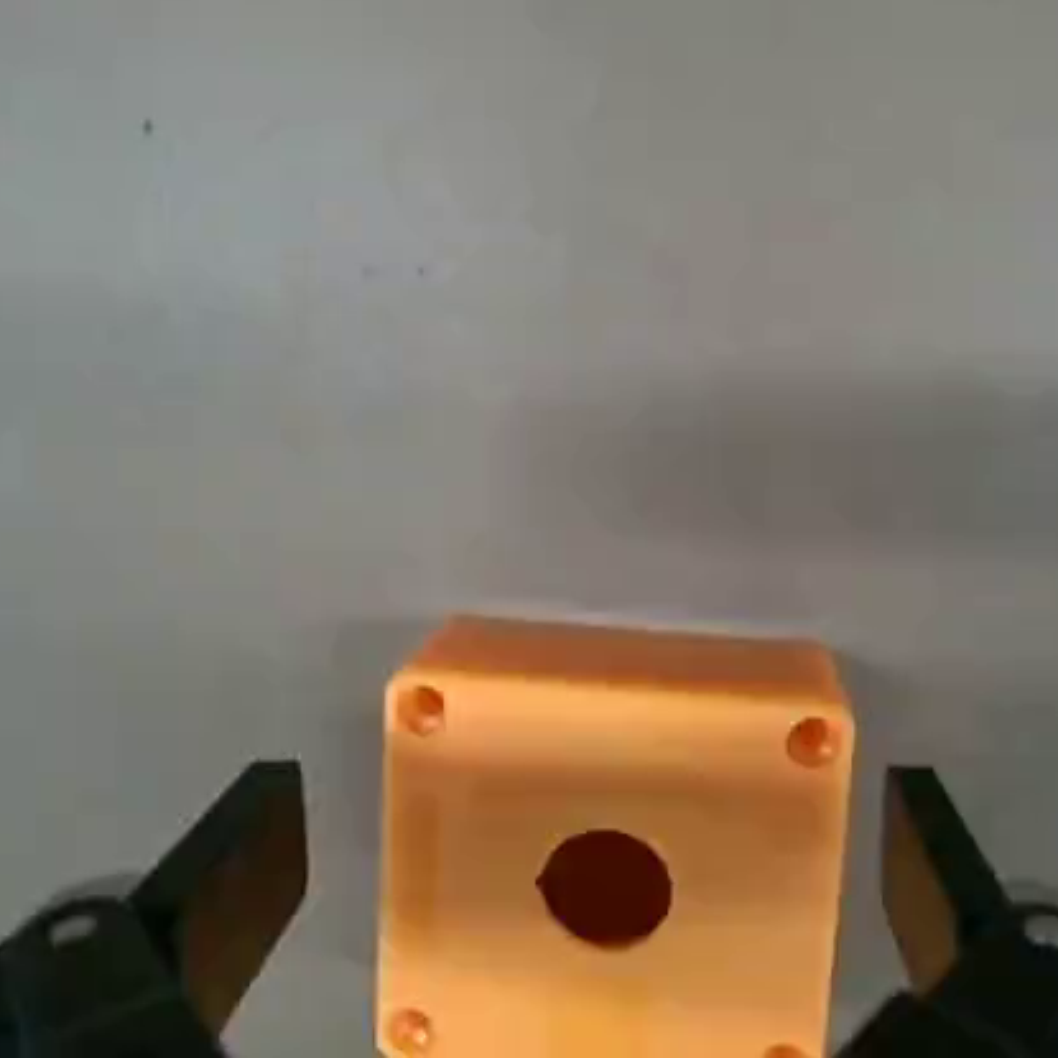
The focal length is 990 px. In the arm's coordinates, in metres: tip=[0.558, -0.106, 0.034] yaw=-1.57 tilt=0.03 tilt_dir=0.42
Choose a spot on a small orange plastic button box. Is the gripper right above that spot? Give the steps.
Small orange plastic button box: pixel (615, 809)
Spot straight below the gripper: (601, 770)
Gap right in the picture ≈ 0.002 m
Gap up in the picture ≈ -0.006 m
Picture right, in the arm's axes = (cos(yaw), sin(yaw)) = (cos(-1.57), sin(-1.57)) = (0.001, -1.000)
Picture up, in the arm's axes = (-sin(yaw), cos(yaw)) = (1.000, 0.001)
Move = gap right · picture right + gap up · picture up = 0.002 · (0.001, -1.000) + (-0.006) · (1.000, 0.001) = (-0.006, -0.002) m
New position = tip + move = (0.558, -0.106) + (-0.006, -0.002) = (0.552, -0.108) m
Length of the move = √((-0.006)² + (-0.002)²) = 0.006 m
Lined up (within 0.02 m)? 0.006 < 0.02, so yes
